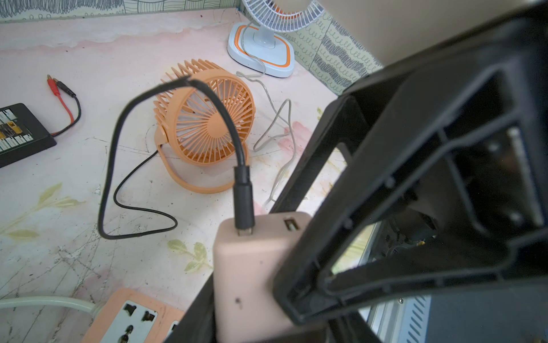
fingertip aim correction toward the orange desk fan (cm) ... left by 9.8 / up by 1.8
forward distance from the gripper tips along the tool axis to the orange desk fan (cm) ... 17.7
